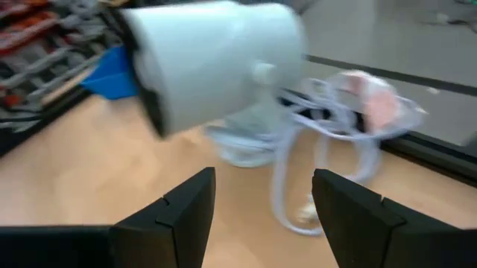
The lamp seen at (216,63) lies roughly 10.4 cm from the fingertips.
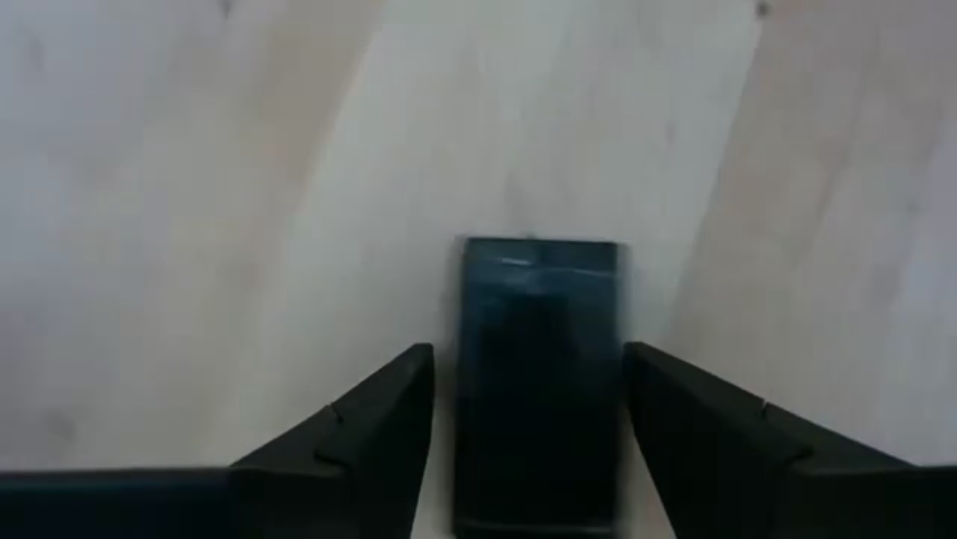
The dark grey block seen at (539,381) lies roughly 1.2 cm from the fingertips.
